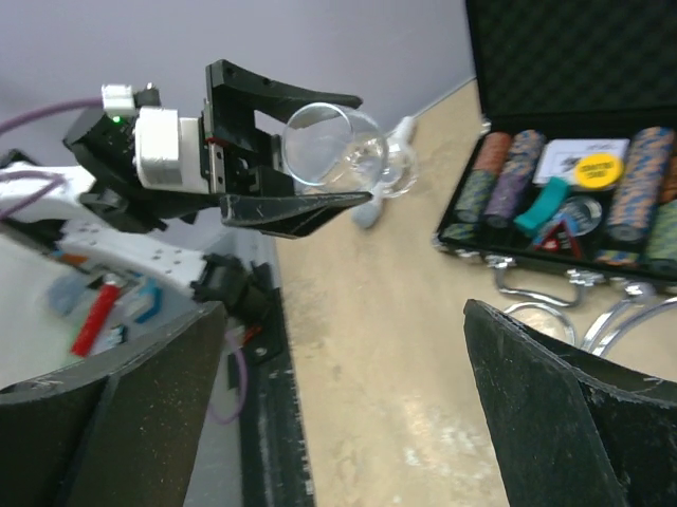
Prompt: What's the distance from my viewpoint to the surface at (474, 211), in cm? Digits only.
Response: 55.8

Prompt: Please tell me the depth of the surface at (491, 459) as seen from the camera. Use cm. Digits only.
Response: 43.7

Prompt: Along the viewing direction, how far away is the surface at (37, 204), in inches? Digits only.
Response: 18.7

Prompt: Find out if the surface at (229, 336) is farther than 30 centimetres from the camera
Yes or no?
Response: Yes.

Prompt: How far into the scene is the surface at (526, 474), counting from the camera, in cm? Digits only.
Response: 9.9

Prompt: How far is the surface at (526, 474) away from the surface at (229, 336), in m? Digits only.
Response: 0.690

